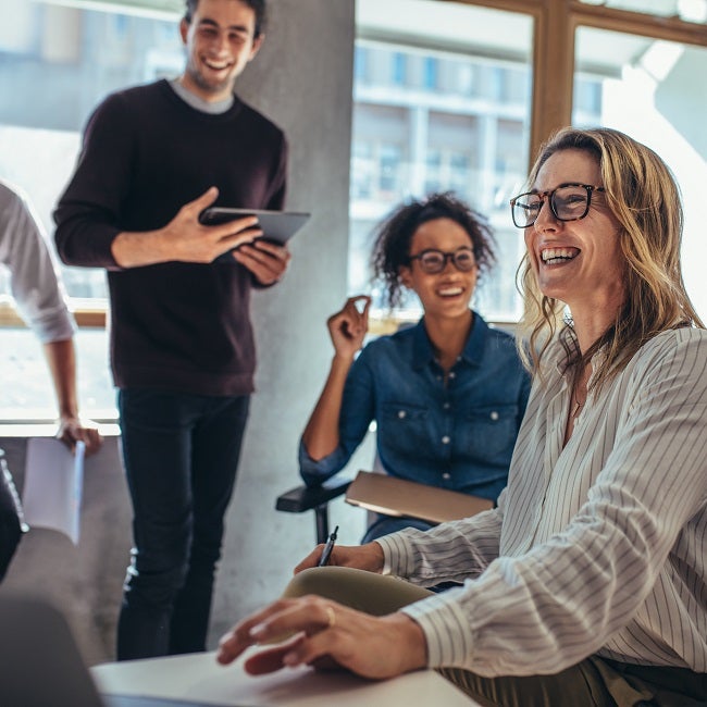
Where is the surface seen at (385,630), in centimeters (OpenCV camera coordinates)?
(3, 25, 83)

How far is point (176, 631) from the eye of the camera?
8.33 ft

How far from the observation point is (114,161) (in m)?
2.28

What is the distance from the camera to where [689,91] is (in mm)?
3664

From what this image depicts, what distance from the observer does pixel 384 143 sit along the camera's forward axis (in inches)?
130

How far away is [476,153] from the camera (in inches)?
136

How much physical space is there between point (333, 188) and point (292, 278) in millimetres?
343

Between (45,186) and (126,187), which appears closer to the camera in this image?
(126,187)

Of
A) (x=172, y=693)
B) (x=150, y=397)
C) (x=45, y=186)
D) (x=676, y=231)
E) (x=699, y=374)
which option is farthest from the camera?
(x=45, y=186)

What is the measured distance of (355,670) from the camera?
78cm

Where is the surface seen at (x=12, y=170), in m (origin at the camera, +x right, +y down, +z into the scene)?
(-1.05, -0.57, 2.82)

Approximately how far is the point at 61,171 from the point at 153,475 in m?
1.12

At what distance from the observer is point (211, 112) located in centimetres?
247

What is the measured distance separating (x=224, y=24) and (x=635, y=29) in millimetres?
1859

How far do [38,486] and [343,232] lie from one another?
4.21ft

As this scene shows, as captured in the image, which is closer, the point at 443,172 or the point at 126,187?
the point at 126,187

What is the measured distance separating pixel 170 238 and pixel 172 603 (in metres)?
0.97

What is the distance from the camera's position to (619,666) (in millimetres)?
1141

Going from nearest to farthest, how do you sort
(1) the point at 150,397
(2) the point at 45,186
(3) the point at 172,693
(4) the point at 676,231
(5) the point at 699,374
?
(3) the point at 172,693
(5) the point at 699,374
(4) the point at 676,231
(1) the point at 150,397
(2) the point at 45,186

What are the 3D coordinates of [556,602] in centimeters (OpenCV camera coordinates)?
(20, 25, 90)

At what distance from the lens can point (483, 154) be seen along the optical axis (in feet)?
11.4

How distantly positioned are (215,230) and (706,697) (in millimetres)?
1531

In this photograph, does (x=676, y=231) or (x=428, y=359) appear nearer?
(x=676, y=231)
